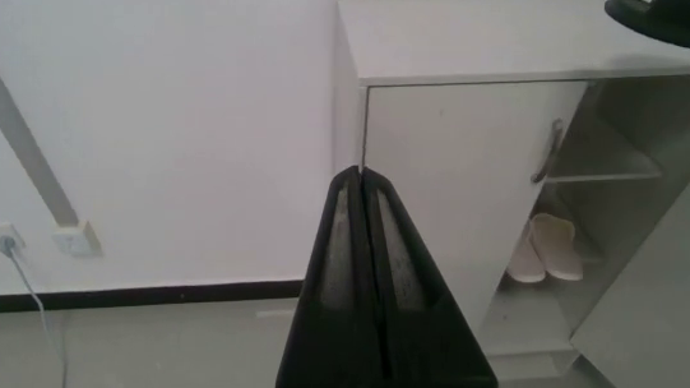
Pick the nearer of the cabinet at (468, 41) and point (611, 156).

Closer: the cabinet at (468, 41)

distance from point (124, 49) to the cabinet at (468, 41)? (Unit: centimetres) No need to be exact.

It's about 51 centimetres.

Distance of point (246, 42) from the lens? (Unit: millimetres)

Point (246, 42) sits about 658 millimetres away.

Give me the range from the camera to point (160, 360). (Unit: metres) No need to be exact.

Close to 0.96 metres.

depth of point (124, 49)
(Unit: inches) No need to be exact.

I'd say 25 inches.

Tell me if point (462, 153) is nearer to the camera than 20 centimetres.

no

